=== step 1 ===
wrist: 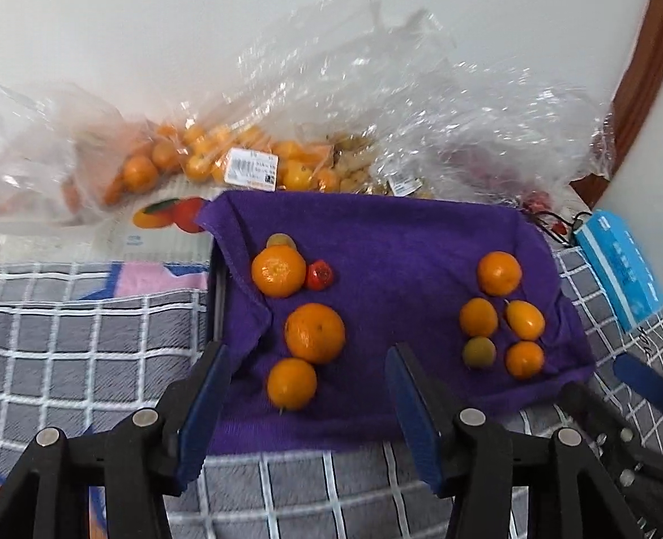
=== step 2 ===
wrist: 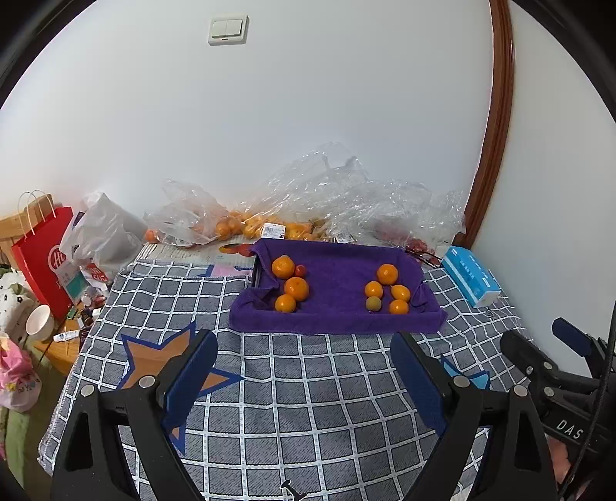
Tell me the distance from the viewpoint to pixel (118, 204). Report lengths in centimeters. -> 51.4 centimeters
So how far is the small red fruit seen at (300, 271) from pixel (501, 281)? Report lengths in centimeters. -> 62.6 centimeters
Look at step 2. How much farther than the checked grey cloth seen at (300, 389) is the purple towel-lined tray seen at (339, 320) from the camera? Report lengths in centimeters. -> 6.9 centimeters
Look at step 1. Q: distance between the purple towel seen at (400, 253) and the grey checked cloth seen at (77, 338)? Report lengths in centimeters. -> 29.1 centimeters
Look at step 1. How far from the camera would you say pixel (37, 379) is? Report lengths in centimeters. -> 18.4 centimeters
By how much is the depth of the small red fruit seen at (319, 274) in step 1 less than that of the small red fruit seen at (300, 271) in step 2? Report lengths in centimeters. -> 16.2 centimeters
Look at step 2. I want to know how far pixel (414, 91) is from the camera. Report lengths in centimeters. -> 44.0 centimeters
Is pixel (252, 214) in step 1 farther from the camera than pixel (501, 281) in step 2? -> nope
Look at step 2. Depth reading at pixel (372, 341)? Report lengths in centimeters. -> 34.6 centimeters
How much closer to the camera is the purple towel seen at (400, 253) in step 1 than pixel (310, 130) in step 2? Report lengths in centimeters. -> 17.1 centimeters
